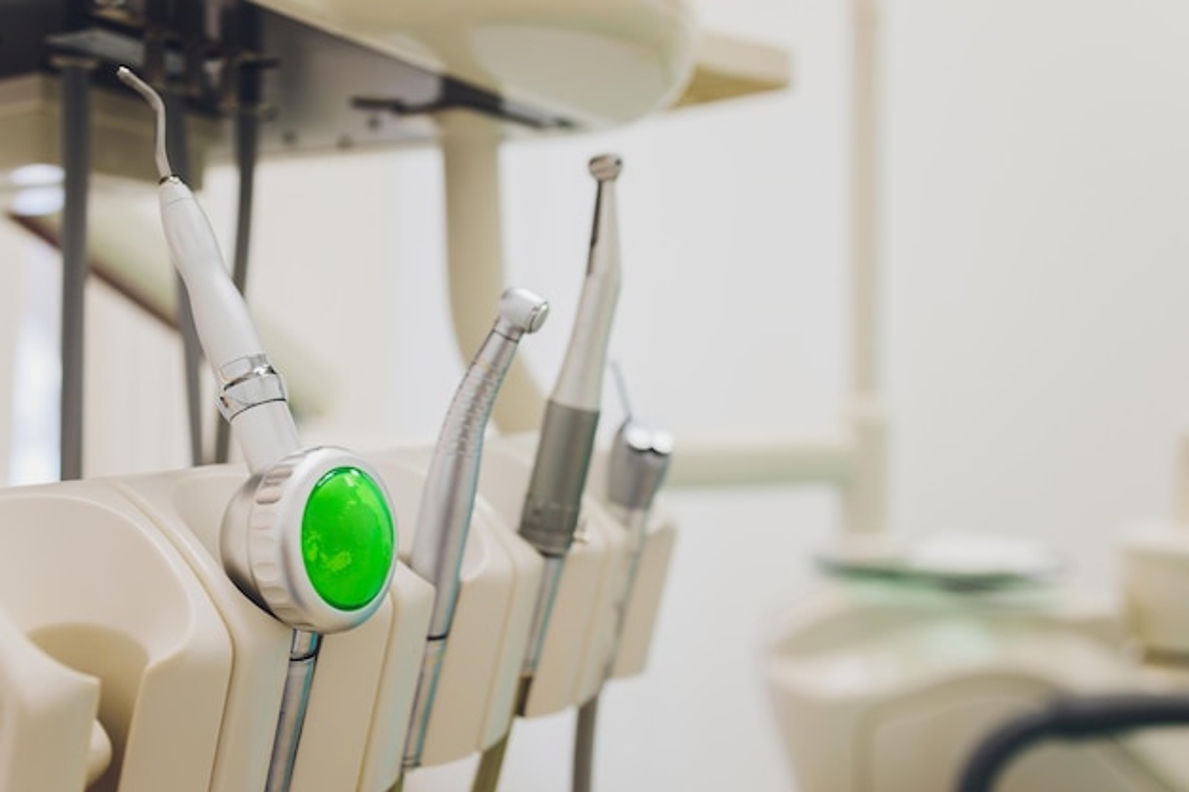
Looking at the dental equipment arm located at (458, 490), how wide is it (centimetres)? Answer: To grasp the dental equipment arm located at (458, 490), the gripper must open about 1.4 centimetres.
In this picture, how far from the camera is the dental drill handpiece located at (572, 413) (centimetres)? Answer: From the viewpoint of this photo, the dental drill handpiece located at (572, 413) is 58.0 centimetres away.
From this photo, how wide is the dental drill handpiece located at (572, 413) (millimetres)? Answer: A gripper closing on the dental drill handpiece located at (572, 413) needs an opening of about 16 millimetres.
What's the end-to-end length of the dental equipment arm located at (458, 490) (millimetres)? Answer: The real-world length of the dental equipment arm located at (458, 490) comes to approximately 143 millimetres.
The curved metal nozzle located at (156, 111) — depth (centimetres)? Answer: The camera sees the curved metal nozzle located at (156, 111) at a depth of 51.5 centimetres.
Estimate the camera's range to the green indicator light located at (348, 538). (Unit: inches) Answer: The camera sees the green indicator light located at (348, 538) at a depth of 18.3 inches.
